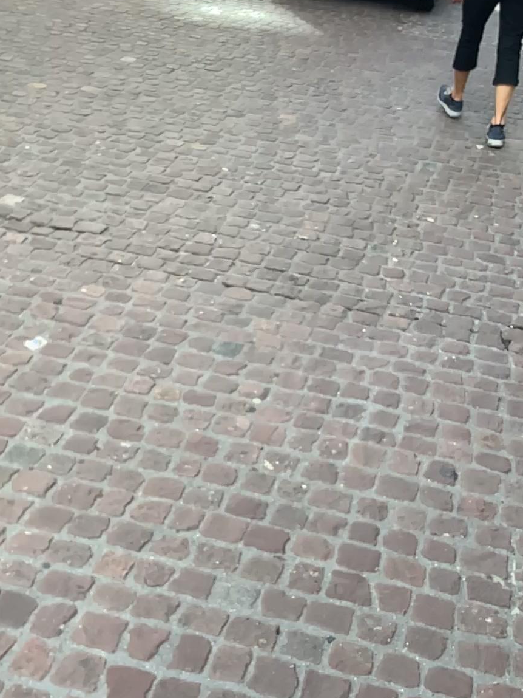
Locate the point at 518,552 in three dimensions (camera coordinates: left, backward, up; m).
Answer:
(-0.62, -2.32, -0.49)

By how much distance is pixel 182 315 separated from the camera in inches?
128

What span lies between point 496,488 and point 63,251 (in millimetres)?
1845

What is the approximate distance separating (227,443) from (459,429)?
0.68 metres

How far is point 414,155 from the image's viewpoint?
198 inches

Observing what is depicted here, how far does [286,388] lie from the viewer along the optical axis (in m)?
2.89

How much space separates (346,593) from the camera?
7.01 ft

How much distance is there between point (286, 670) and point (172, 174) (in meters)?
2.95

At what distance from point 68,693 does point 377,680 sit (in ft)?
2.01

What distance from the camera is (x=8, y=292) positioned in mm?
3260

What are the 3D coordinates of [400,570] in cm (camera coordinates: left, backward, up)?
(-32, -222, -51)

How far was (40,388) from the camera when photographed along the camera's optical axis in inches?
109

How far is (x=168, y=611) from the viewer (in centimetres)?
203

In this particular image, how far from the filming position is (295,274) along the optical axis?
11.9 ft

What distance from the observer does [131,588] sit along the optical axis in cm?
208

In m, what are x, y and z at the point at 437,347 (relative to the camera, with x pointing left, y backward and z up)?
(-0.57, -3.22, 0.00)
